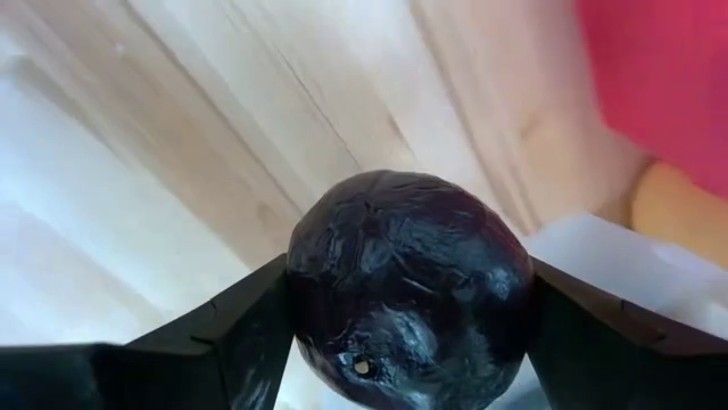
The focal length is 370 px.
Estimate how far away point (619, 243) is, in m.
0.16
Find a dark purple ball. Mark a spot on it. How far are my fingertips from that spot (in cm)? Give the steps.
Where the fingertips would meet: at (403, 270), depth: about 10.9 cm
Dark purple ball: at (411, 271), depth: about 7.5 cm
Ahead = object depth - fingertip depth = 7.5 - 10.9 = -3.4 cm
Right of the fingertips: about -0.2 cm
Down from the fingertips: about -0.6 cm
Straight-line distance = sqrt(ahead^2 + right^2 + down^2) = sqrt((-3.4)^2 + (-0.2)^2 + (-0.6)^2) = 3.5 cm
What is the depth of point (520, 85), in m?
0.15
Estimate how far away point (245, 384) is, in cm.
7.0
